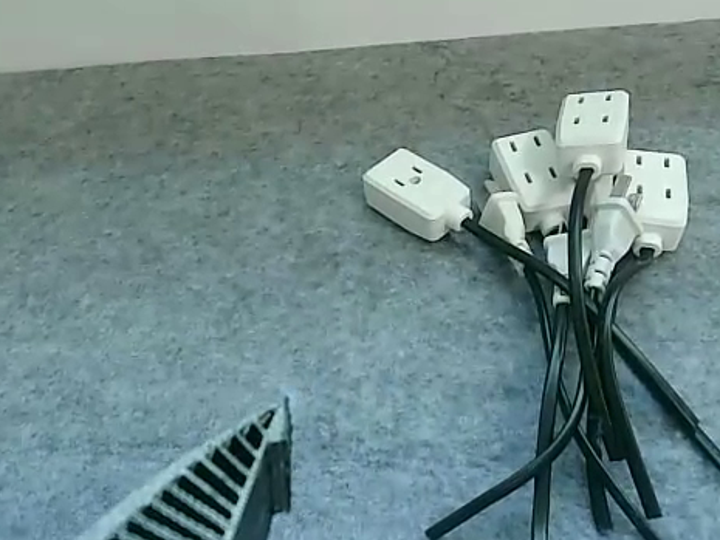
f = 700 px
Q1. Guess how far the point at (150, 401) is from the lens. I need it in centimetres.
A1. About 29.0 cm from the camera.

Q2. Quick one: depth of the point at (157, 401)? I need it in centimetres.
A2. The camera is 29.0 cm from the point at (157, 401).

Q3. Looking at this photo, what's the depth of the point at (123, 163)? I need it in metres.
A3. 0.404 m from the camera.

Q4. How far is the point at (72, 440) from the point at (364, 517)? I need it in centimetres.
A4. approx 12.7 cm

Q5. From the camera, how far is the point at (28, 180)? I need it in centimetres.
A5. Maybe 40.2 cm.

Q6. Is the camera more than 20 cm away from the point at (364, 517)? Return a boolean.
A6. true

